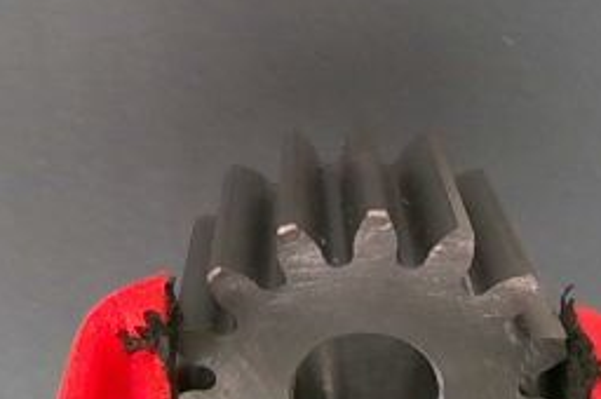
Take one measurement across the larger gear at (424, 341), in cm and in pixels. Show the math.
True span ≈ 3.6 cm
Edges: (183, 337), (563, 344)
Apparent span = √((563 − 183)² + (344 − 337)²) = 380 px
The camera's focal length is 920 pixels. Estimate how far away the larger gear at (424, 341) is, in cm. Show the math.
Depth = focal length × true span ÷ apparent span = 920 × 3.6 ÷ 380 = 8.7 cm
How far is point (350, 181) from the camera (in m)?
0.095
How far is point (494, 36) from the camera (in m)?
0.224
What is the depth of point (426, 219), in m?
0.089
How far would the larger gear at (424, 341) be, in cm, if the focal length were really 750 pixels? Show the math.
Depth = focal length × true span ÷ apparent span = 750 × 3.6 ÷ 380 = 7.1 cm
